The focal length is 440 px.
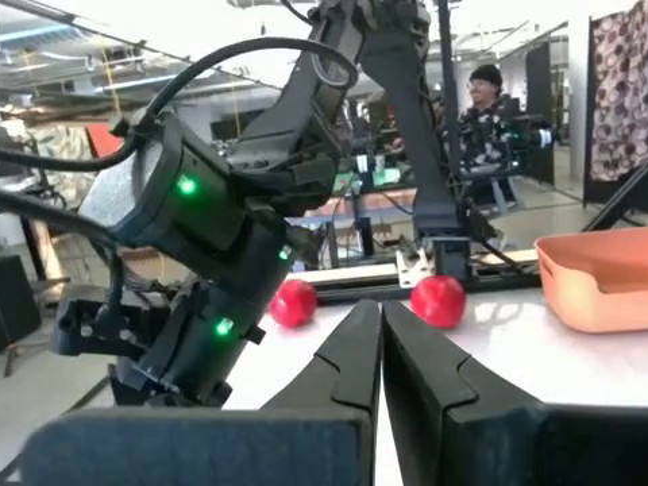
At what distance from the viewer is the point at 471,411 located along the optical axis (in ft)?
0.181

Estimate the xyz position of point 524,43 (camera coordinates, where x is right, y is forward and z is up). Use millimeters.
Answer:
(1833, 3901, 1818)

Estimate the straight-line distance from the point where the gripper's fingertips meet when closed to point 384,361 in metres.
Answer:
0.022

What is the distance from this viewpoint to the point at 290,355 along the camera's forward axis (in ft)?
1.741

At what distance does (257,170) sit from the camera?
271 millimetres

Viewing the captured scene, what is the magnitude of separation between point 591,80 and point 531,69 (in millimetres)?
589

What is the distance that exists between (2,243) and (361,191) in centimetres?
321.3

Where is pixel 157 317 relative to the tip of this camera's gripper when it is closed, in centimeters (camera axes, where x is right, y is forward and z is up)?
(-11.2, 15.0, -2.4)

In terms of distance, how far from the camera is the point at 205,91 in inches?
176.27

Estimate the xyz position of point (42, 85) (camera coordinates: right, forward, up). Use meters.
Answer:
(-2.865, 4.563, 1.605)

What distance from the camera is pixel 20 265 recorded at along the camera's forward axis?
3.061m

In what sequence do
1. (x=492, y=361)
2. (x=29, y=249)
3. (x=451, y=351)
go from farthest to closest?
(x=29, y=249)
(x=492, y=361)
(x=451, y=351)

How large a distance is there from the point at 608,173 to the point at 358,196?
2.870m

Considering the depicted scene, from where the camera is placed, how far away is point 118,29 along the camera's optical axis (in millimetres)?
4505

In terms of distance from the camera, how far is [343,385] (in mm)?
64

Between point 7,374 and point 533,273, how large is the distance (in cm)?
296.0

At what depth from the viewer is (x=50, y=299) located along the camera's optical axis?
352.0 cm

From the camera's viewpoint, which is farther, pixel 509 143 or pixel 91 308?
pixel 509 143

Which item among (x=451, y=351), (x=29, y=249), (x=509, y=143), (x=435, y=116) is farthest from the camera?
(x=29, y=249)

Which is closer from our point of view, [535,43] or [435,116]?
[435,116]

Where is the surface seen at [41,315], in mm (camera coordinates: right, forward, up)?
(-2102, 3322, -539)

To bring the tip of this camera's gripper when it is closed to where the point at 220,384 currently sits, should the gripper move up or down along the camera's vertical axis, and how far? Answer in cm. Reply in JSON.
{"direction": "down", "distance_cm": 6.9}

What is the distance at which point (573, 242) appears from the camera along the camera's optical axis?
21.54 inches

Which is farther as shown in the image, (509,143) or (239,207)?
(509,143)

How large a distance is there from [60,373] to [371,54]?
268.6 centimetres

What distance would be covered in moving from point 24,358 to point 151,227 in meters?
3.151

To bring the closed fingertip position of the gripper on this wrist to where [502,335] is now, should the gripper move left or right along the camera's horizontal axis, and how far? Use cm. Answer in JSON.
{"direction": "right", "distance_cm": 19.3}
